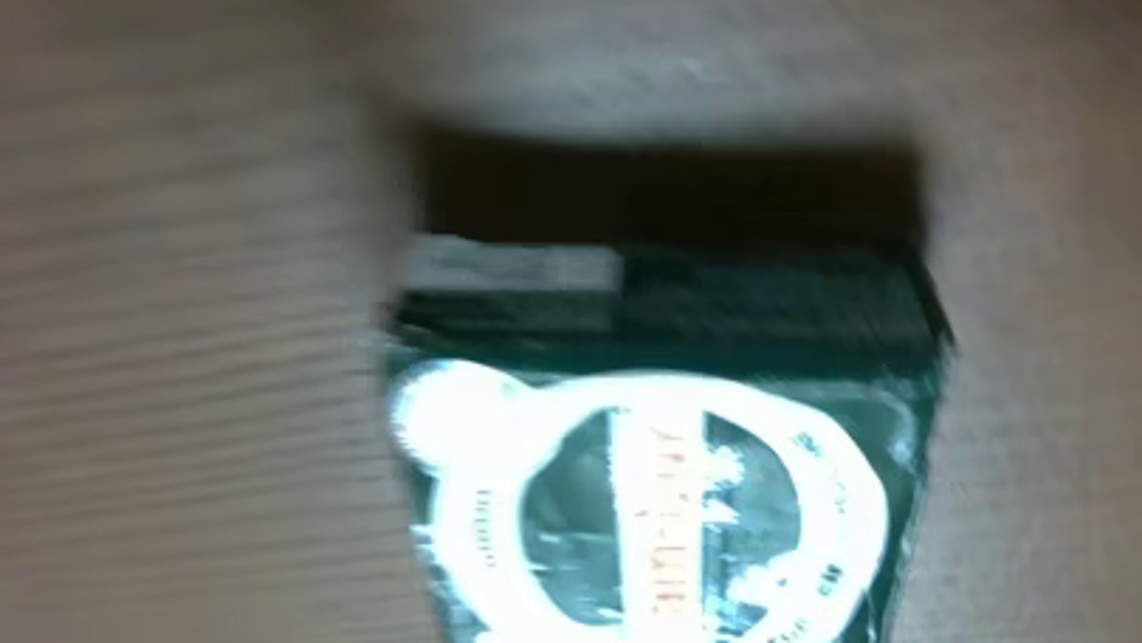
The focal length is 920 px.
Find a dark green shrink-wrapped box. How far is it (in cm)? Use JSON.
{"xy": [661, 404], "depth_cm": 9.8}
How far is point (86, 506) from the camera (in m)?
0.146
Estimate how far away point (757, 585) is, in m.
0.110
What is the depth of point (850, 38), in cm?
10.3
